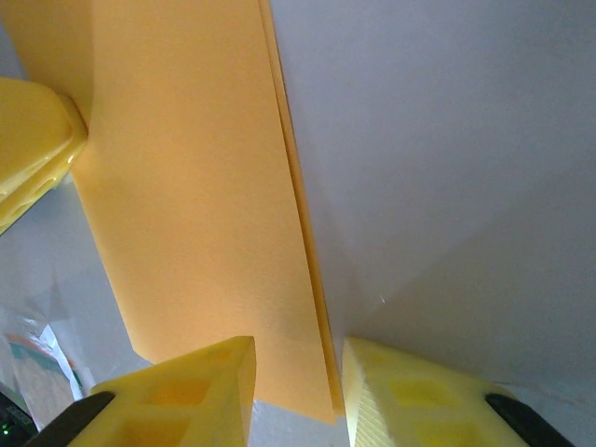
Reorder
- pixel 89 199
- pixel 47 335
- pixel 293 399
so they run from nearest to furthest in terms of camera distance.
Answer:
pixel 293 399 → pixel 89 199 → pixel 47 335

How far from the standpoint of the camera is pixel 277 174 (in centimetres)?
8.3

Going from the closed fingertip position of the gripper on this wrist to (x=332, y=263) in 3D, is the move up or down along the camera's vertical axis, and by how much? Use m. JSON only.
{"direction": "up", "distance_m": 0.025}

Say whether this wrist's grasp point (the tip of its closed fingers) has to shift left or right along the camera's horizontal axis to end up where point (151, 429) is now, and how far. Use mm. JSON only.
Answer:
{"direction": "left", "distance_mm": 25}

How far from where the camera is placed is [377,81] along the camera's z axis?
64mm

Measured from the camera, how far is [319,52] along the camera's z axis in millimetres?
67

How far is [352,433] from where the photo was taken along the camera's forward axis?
83 mm

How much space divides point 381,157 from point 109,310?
0.476 feet

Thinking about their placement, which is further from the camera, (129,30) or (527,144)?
(129,30)

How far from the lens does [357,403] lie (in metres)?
0.077

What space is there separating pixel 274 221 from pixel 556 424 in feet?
0.232

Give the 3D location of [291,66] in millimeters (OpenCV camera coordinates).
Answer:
(-1, -31, 71)

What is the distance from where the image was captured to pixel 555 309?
0.205ft

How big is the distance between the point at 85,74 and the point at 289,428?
0.418ft

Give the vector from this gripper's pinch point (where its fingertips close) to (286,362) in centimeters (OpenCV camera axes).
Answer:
(-0.4, 0.7, 1.4)

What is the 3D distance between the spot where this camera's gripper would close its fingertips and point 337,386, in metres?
0.016

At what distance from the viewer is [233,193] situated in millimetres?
92

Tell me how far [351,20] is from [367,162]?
0.081 ft

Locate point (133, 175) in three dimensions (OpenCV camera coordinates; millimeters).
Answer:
(-50, -15, 113)

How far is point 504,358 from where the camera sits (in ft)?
0.233

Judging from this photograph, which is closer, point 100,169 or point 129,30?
point 129,30

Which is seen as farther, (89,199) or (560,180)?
(89,199)

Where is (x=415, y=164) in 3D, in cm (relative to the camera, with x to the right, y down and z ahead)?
(2.2, -1.1, 6.6)

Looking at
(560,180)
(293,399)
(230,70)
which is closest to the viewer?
(560,180)

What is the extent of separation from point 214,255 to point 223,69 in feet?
0.167

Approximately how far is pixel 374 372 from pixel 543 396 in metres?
0.032

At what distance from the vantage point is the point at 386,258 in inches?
3.01
